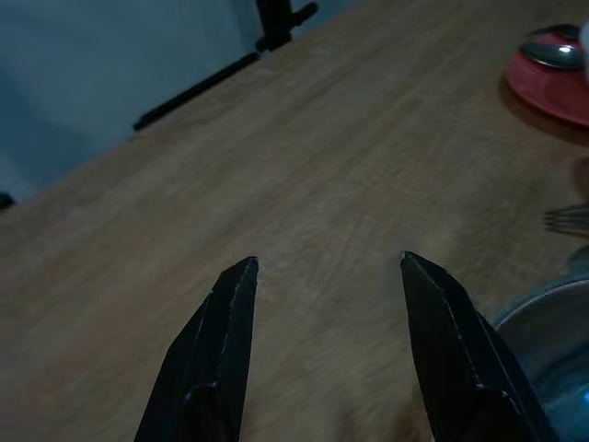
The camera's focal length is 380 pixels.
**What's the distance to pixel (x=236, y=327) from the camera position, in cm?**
About 8.2 centimeters.

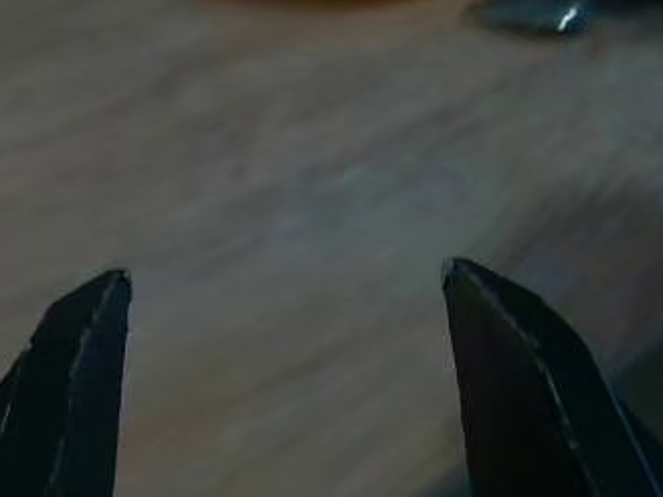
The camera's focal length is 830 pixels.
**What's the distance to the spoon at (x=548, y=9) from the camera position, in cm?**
About 41.3 centimeters.

